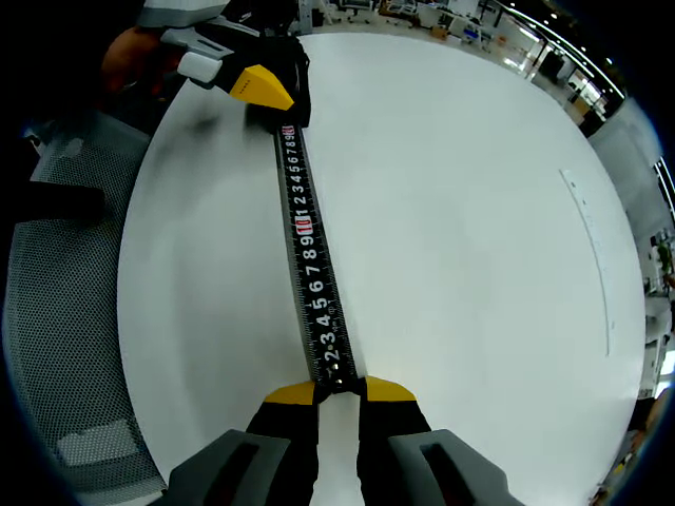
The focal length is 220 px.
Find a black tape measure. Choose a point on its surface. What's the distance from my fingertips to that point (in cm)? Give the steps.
Where the fingertips would meet: at (347, 370), depth ≈ 12.5 cm
Black tape measure: at (329, 355), depth ≈ 10.9 cm
Ahead = object depth − fingertip depth = 10.9 − 12.5 = -1.6 cm
Right of the fingertips ≈ -1.0 cm
Down from the fingertips ≈ -1.7 cm
Straight-line distance = √(ahead² + right² + down²) = √((-1.6)² + (-1.0)² + (-1.7)²) = 2.5 cm
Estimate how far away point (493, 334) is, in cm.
13.3
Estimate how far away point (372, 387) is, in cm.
9.1
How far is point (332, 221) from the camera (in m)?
0.15
